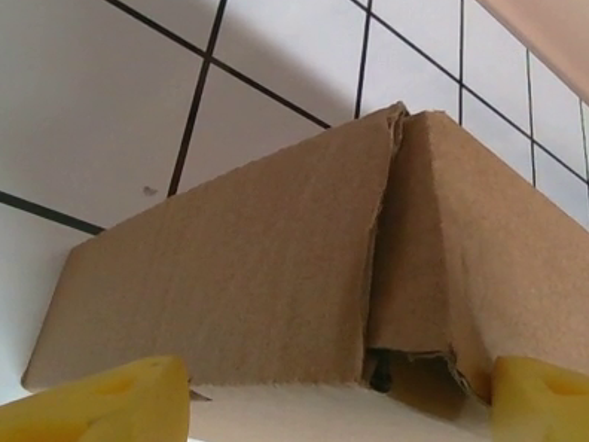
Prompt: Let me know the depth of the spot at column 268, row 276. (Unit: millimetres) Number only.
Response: 115

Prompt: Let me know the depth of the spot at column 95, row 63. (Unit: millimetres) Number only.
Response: 244

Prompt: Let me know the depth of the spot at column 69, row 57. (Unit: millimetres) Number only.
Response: 237

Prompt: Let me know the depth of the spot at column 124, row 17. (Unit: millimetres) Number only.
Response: 257

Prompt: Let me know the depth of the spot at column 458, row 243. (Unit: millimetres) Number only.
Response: 101

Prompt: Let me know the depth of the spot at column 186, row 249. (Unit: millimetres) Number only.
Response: 147

